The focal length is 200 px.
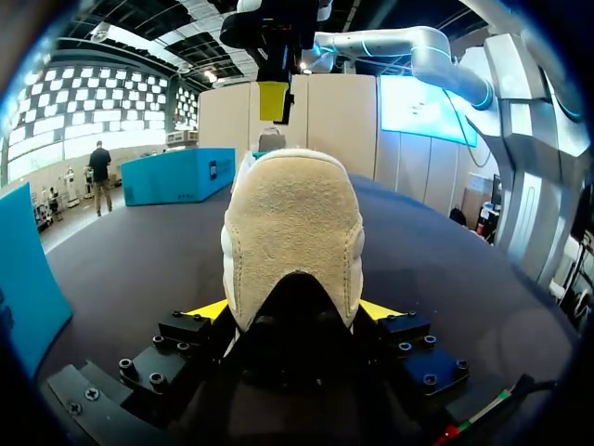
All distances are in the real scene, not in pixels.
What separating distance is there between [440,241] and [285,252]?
31.6cm

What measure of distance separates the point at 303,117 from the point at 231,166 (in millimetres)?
1744

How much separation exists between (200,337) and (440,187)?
2919mm

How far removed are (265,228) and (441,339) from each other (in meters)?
0.159

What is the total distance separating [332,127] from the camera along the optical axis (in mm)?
2021

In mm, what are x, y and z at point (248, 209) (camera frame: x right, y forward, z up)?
(-21, 85, 8)

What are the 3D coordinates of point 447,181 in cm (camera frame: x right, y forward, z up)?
(208.1, 203.4, 62.7)

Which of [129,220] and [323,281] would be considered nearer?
[323,281]

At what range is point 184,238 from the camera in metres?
0.269

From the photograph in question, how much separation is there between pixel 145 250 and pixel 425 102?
223.2 cm

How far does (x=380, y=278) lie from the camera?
0.190m

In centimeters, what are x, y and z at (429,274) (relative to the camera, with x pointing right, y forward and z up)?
(15.9, 18.9, -5.6)

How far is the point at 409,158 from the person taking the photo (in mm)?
2048

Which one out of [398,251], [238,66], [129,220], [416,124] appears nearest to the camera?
[398,251]

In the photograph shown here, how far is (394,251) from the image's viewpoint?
0.802 feet

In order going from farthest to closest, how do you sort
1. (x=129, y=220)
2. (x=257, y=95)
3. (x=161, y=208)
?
(x=257, y=95)
(x=161, y=208)
(x=129, y=220)

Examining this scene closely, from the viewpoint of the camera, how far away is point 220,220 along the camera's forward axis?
34.2cm

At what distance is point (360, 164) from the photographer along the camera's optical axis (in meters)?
2.116

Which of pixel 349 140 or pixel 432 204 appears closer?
pixel 349 140

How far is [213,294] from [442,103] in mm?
2192

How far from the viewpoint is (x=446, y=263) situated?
0.683ft

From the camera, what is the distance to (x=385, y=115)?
1.651 meters

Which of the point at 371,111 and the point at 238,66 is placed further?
the point at 238,66
